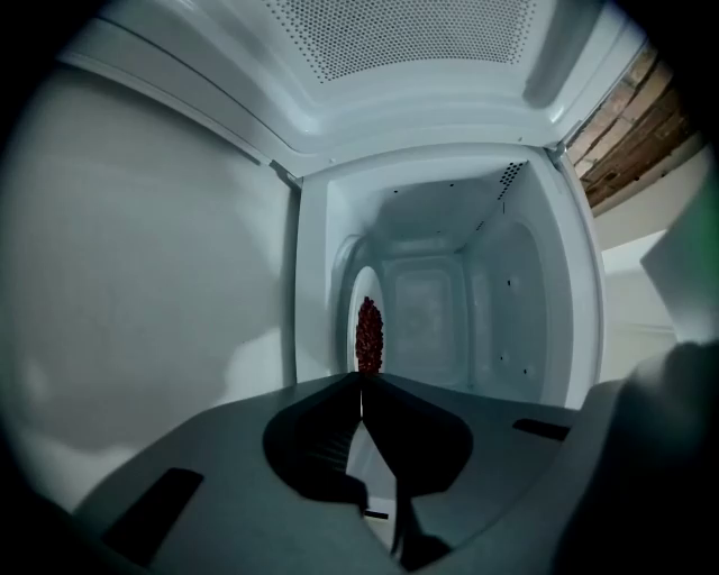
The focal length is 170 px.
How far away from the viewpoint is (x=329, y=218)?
5.30 inches

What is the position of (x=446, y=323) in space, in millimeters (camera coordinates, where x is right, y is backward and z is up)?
(182, -329, -72)

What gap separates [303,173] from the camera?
12.7 centimetres

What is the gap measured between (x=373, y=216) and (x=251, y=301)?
0.17 meters

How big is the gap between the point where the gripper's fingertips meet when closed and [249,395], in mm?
87

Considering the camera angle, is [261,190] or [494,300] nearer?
[261,190]

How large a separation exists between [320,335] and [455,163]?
17.5 centimetres

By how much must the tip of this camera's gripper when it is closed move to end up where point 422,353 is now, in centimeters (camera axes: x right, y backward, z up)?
(12.8, -22.9, -8.3)

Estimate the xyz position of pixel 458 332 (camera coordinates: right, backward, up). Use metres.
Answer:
(0.205, -0.316, -0.090)

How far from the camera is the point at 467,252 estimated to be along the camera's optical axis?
0.947 feet

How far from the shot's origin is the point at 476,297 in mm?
276

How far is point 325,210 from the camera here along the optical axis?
0.13 metres

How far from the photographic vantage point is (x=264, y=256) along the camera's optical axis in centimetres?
11.9

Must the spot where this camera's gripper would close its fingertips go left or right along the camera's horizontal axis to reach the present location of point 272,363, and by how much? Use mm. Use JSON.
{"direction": "left", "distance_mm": 75}

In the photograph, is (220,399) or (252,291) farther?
(252,291)

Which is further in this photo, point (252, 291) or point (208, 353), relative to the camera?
point (252, 291)

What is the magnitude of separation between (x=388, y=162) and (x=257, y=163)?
0.346 feet

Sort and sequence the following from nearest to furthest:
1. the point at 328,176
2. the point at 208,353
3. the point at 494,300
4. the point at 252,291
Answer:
the point at 208,353, the point at 252,291, the point at 328,176, the point at 494,300

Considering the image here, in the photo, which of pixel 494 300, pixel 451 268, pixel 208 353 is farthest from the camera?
pixel 451 268

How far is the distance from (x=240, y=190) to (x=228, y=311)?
3.31 inches

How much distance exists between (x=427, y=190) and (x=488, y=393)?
0.32m

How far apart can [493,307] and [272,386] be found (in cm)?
30.7

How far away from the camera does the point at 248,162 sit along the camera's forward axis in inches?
3.85

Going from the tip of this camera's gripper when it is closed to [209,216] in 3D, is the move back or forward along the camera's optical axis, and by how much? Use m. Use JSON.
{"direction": "back", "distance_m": 0.034}

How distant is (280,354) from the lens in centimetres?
12.5

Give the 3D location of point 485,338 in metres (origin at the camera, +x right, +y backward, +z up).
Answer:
(0.218, -0.248, -0.085)

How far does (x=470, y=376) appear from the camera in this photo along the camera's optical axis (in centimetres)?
28.2
